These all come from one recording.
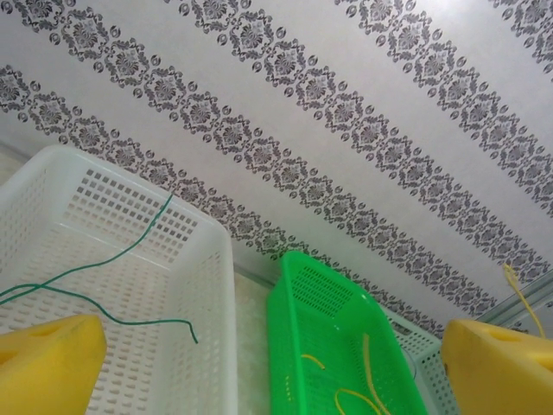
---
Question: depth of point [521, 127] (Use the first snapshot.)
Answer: About 570 mm.

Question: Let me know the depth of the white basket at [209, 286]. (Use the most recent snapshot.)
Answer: About 446 mm.

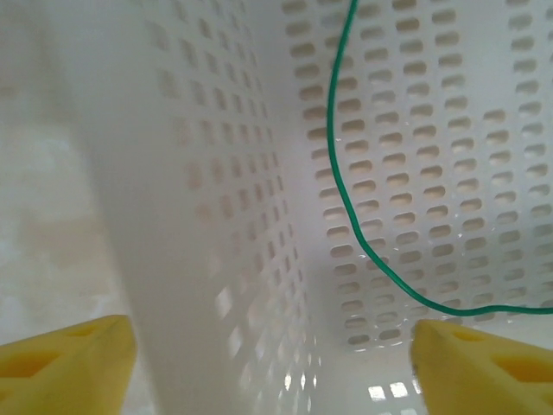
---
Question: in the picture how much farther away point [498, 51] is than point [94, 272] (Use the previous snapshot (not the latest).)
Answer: About 72 mm.

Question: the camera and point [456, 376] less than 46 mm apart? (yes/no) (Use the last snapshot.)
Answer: No.

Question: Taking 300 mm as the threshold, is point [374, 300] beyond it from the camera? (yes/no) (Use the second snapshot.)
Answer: No.

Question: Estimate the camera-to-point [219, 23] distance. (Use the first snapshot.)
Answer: About 458 mm.

